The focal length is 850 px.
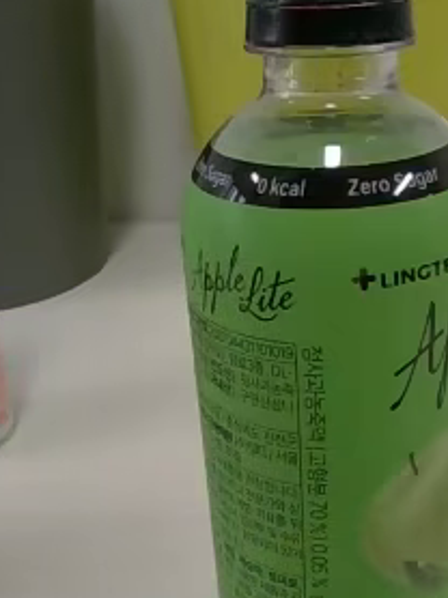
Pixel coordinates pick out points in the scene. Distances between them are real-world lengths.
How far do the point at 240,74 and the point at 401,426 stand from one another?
1.043 feet

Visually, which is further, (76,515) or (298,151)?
(76,515)

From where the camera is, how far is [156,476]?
359 millimetres

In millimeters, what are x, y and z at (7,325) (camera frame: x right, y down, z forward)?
(-128, 16, 512)

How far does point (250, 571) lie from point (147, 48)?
49.5 cm

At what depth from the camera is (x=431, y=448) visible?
0.549 feet

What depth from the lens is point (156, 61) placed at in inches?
24.32

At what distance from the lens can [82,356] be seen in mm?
468

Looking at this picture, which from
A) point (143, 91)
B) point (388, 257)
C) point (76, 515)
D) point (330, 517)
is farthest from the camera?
point (143, 91)

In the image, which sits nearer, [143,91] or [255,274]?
[255,274]

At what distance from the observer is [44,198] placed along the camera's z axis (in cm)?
52.1

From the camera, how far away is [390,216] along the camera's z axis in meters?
0.15

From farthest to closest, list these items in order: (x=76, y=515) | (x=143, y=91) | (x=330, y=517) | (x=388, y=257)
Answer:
(x=143, y=91)
(x=76, y=515)
(x=330, y=517)
(x=388, y=257)

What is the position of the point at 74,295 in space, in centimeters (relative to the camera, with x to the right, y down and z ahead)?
(-9.5, -0.2, 54.7)

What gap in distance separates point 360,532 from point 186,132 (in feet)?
1.65

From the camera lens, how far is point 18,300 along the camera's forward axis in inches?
21.10

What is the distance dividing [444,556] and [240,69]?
1.047 feet

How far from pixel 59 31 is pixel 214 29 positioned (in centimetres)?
10.4

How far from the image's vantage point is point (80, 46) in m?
0.52

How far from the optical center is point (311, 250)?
0.488 ft

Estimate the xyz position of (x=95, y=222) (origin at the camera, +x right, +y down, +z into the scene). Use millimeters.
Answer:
(-84, -51, 570)

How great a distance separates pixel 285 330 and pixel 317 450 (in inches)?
1.03
